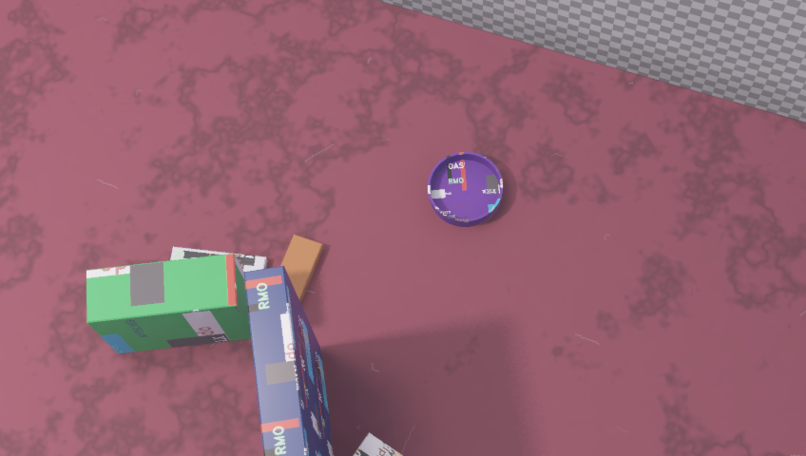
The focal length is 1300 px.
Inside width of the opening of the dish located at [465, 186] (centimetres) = 5.3
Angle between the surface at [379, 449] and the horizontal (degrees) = 0
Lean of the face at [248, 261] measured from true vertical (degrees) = 90
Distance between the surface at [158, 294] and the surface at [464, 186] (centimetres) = 24.5
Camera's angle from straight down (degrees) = 21
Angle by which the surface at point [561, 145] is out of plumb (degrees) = 90
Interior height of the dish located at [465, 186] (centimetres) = 1.0
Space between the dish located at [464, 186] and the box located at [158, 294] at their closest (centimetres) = 14.6
